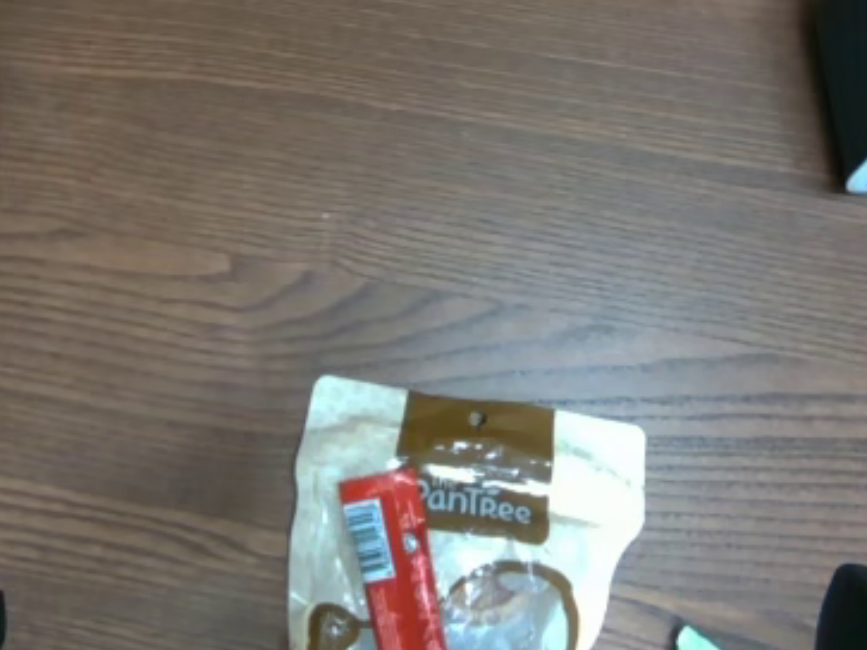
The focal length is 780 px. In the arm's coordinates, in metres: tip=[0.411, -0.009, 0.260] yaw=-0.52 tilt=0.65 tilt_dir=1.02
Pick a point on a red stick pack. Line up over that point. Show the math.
Red stick pack: pixel (383, 519)
Going straight down, the gripper lands at: (379, 525)
Error right in the image ~ 0.001 m
Error up in the image ~ 0.003 m
Image right, in the arm's axes = (cos(yaw), sin(yaw)) = (cos(-0.52), sin(-0.52)) = (0.868, -0.497)
Image up, in the arm's axes = (-sin(yaw), cos(yaw)) = (0.497, 0.868)
Move = error right * image right + error up * image up = 0.001 * (0.868, -0.497) + 0.003 * (0.497, 0.868) = (0.002, 0.002) m
Goal = tip + move = (0.411, -0.009) + (0.002, 0.002) = (0.413, -0.007) m
Length of the move = sqrt(0.002**2 + 0.002**2) = 0.003 m
Lined up before moving (within 0.02 m)? 0.003 < 0.02, so yes
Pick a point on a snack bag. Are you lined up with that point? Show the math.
Snack bag: pixel (531, 471)
Going straight down, the gripper lands at: (379, 525)
Error right in the image ~ 0.066 m
Error up in the image ~ 0.023 m
Image right, in the arm's axes = (cos(yaw), sin(yaw)) = (cos(-0.52), sin(-0.52)) = (0.868, -0.497)
Image up, in the arm's axes = (-sin(yaw), cos(yaw)) = (0.497, 0.868)
Move = error right * image right + error up * image up = 0.066 * (0.868, -0.497) + 0.023 * (0.497, 0.868) = (0.069, -0.013) m
Goal = tip + move = (0.411, -0.009) + (0.069, -0.013) = (0.480, -0.022) m
Length of the move = sqrt(0.069**2 + (-0.013)**2) = 0.070 m
Lined up (within 0.02 m)? 0.070 >= 0.02, so no
